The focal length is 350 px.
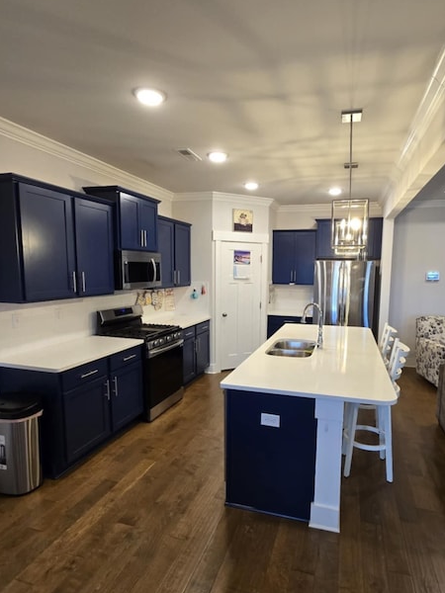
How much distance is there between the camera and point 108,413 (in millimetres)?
3122

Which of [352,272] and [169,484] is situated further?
[352,272]

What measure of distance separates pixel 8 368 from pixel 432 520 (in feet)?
10.5

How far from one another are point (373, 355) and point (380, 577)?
5.11ft

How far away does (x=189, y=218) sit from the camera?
17.6 ft

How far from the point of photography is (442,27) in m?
1.58

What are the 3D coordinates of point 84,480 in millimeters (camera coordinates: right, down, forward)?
(-1027, 1393, 2671)

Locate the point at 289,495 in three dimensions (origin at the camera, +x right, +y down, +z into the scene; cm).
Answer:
(43, 127, 214)

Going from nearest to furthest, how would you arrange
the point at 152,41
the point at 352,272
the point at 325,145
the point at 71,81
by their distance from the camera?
the point at 152,41, the point at 71,81, the point at 325,145, the point at 352,272

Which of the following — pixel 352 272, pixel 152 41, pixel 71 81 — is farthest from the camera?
pixel 352 272

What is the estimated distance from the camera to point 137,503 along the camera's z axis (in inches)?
93.5

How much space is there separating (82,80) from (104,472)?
2.74 metres

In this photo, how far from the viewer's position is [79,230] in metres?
3.21

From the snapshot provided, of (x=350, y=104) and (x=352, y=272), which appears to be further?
(x=352, y=272)

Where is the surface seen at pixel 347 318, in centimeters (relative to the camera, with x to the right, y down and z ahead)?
(199, 36, 535)

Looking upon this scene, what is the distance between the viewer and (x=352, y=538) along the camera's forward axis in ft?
6.50

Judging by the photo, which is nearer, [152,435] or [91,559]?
[91,559]

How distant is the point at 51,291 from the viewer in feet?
9.65

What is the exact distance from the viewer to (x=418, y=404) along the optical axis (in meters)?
3.96

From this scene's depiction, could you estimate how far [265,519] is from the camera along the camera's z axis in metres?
2.17

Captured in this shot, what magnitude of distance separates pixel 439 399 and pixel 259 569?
104 inches

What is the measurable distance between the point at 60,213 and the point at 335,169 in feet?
9.31

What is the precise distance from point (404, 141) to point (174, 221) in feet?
9.55
